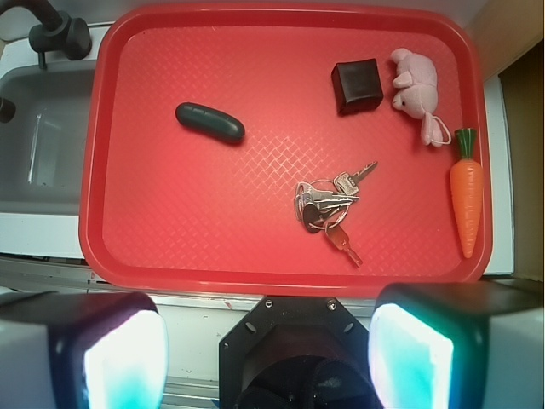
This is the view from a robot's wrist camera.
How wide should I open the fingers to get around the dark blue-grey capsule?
0.027 meters
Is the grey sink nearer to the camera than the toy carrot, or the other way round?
The toy carrot.
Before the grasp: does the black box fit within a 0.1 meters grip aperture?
yes
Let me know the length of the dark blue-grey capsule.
I'd guess 0.075 meters.
